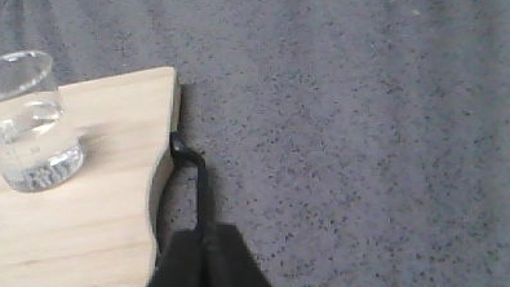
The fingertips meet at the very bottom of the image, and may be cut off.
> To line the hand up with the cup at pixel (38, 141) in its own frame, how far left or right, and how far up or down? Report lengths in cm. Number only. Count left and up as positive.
(+8.8, -6.5)
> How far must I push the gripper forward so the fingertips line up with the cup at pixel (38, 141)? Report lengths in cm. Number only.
20.6
